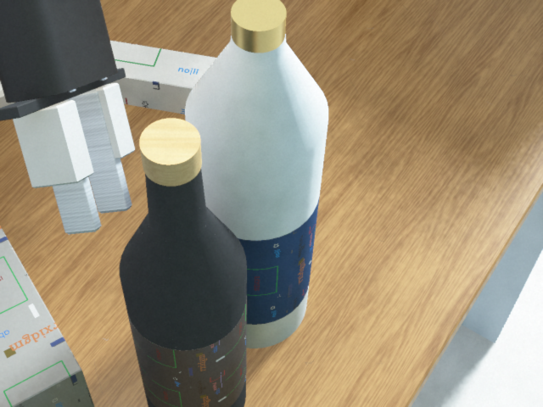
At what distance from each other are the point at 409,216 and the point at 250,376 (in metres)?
0.209

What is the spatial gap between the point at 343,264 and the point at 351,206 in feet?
0.203

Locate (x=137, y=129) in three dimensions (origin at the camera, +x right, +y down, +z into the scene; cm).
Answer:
(-12.8, -7.0, 82.9)

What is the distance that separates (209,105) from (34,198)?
328 millimetres

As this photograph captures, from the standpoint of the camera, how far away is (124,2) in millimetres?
934

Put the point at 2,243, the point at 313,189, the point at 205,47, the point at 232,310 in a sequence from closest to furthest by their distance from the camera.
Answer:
the point at 232,310, the point at 313,189, the point at 2,243, the point at 205,47

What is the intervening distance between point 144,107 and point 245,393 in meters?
0.317

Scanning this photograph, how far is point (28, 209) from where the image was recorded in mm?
771

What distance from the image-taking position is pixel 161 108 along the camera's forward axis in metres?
0.840

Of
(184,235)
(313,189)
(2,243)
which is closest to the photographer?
(184,235)

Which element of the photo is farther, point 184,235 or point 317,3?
point 317,3

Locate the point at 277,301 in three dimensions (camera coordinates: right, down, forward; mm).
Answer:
(4, 72, 643)

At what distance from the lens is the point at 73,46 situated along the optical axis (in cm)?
46.9

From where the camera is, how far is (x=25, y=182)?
2.587 feet

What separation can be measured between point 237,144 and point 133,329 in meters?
0.136

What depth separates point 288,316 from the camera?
2.209 feet

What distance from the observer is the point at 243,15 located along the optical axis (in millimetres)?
470

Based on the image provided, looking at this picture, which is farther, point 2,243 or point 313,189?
point 2,243

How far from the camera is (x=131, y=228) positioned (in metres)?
0.762

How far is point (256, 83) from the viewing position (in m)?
0.487

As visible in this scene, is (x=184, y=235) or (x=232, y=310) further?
(x=232, y=310)

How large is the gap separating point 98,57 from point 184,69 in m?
0.335

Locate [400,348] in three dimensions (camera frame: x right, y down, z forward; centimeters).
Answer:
(10.4, 11.7, 70.0)
